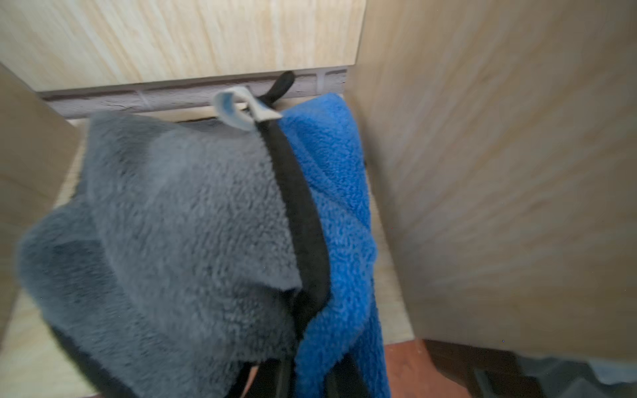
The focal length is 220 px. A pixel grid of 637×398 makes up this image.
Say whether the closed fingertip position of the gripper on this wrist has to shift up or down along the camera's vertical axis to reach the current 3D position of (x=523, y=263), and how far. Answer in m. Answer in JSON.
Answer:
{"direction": "up", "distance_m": 0.037}

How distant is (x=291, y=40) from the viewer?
0.118 m

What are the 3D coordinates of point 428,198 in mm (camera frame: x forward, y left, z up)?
(78, -41, 0)

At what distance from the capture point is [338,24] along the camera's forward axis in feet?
0.373

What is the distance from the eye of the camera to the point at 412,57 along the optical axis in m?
0.077

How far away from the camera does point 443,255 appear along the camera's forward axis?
0.075m

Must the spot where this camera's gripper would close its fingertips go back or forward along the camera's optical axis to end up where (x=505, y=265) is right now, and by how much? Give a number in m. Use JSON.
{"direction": "back", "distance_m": 0.041}

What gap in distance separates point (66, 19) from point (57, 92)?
0.055 meters

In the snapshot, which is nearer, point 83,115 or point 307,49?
point 307,49

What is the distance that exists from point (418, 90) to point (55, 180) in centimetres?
19.2

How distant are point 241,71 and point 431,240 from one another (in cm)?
12.6

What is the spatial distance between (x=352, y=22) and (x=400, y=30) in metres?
0.043

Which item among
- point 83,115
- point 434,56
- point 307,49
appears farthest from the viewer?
point 83,115

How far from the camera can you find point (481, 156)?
56 mm

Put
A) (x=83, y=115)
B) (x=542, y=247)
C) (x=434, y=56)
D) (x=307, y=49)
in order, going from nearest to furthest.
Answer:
(x=542, y=247), (x=434, y=56), (x=307, y=49), (x=83, y=115)

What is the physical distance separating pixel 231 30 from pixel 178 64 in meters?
0.035

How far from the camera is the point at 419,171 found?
3.19 inches

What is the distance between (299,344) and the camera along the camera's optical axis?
6.4 cm

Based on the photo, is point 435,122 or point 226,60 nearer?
point 435,122

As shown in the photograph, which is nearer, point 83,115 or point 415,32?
point 415,32

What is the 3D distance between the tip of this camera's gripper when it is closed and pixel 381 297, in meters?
0.035

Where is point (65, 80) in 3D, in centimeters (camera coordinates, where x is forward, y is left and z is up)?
(12.1, 13.3, 5.9)

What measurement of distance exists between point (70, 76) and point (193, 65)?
0.065m

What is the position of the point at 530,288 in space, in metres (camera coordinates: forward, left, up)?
(0.049, -0.049, -0.019)

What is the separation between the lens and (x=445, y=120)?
66 millimetres

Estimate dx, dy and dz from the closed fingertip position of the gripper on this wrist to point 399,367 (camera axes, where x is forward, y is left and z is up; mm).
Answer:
(200, -116, -160)

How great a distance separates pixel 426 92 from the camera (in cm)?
7.2
